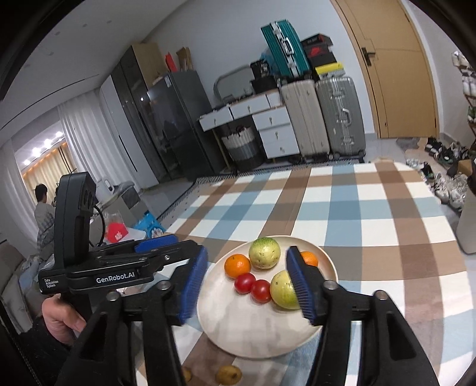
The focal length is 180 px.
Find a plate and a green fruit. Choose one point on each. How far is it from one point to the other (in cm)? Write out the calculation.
Plate: pixel (247, 329), depth ≈ 20.1 cm
Green fruit: pixel (265, 251), depth ≈ 25.6 cm
Gap across the image ≈ 10.1 cm
Depth gap = 25.6 − 20.1 = 5.5 cm
Total distance = √(gap across the image² + depth gap²) = √(10.1² + 5.5²) = 11.5 cm
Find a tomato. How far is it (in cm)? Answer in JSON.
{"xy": [260, 288], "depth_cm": 22.1}
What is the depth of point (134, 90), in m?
1.910
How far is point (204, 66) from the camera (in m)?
1.834
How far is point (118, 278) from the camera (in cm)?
10.7
